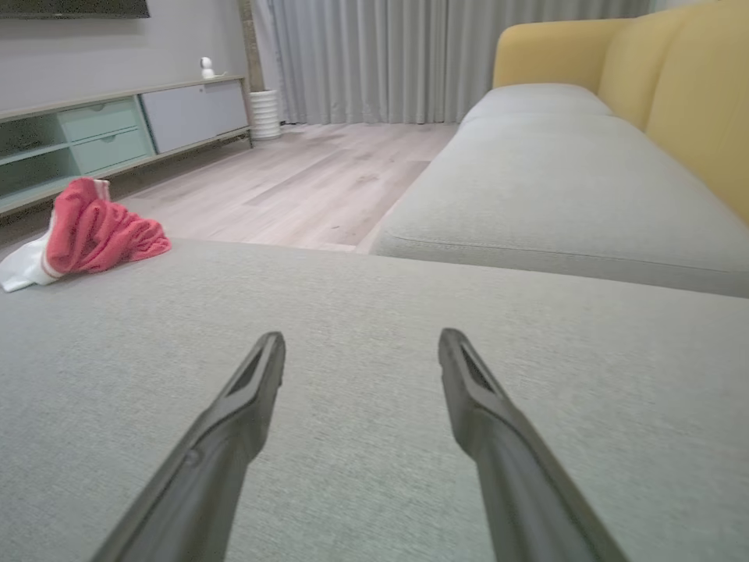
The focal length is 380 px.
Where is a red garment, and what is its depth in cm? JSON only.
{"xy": [104, 236], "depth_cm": 45.6}
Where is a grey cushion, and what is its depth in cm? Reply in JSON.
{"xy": [31, 399], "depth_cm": 28.3}
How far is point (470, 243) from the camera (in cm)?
55.4
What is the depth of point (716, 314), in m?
0.316
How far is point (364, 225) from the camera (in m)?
1.540
